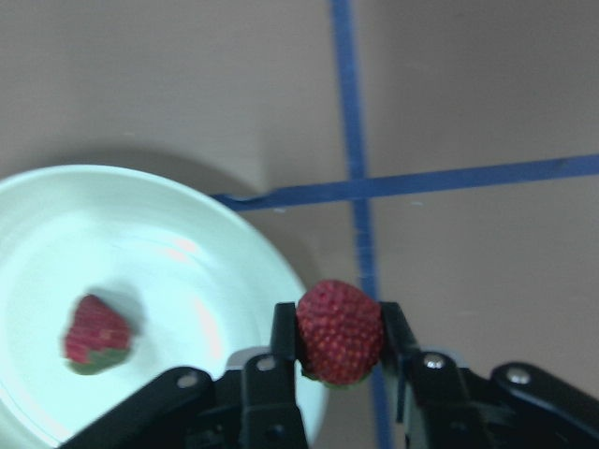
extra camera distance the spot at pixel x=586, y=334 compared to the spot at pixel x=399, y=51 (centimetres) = 4.1
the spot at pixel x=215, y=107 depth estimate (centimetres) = 20.4
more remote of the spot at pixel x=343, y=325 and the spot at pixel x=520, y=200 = spot at pixel x=520, y=200
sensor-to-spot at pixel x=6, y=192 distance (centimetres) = 19.2
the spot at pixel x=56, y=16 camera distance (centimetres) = 19.3
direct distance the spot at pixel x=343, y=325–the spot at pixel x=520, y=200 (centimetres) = 13.6
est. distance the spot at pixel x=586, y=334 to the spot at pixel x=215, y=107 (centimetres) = 23.1
